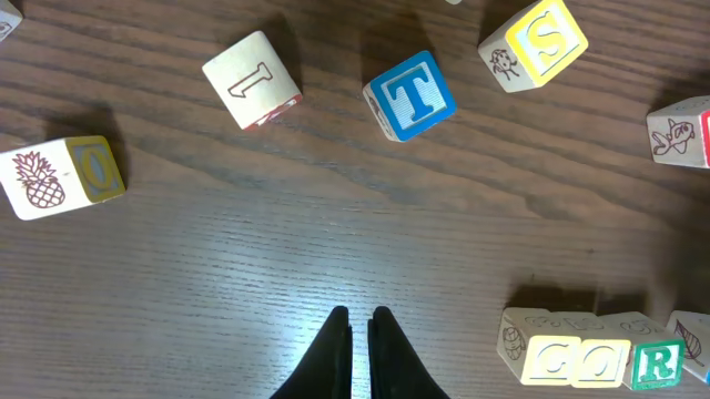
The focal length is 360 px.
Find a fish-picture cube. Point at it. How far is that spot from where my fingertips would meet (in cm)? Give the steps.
Where the fingertips would meet: pixel (353, 327), depth ≈ 9.5 cm
Fish-picture cube: pixel (682, 131), depth ≈ 18.3 cm
Forward = object depth − fingertip depth = 18.3 − 9.5 = 8.8 cm
Right of the fingertips ≈ 16.8 cm
Down from the fingertips ≈ -6.9 cm
Total distance = √(forward² + right² + down²) = √(8.8² + 16.8² + (-6.9)²) = 20.2 cm
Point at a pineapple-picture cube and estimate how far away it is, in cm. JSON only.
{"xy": [61, 176], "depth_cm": 15.0}
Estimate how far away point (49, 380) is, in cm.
20.0
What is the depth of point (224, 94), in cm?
15.0
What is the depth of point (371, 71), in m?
0.182
